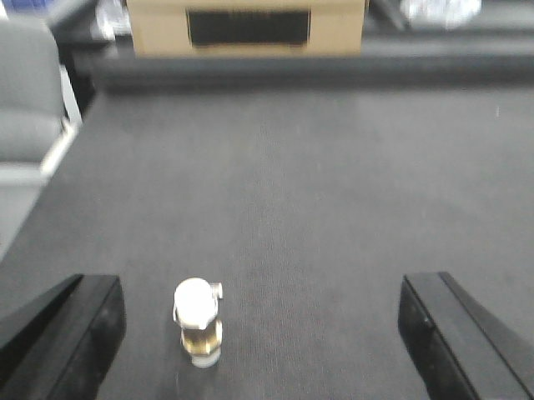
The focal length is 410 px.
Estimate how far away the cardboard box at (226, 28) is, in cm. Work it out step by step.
Physical span ≈ 47.5 cm
Opposite edges: (132, 28), (361, 28)
Apparent span = 361 - 132 = 229 px
Depth = focal length × physical span / apparent span = 410 × 47.5 / 229 = 85.0 cm
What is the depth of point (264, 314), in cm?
46.3
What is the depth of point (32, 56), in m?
1.082
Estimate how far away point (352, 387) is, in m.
0.400
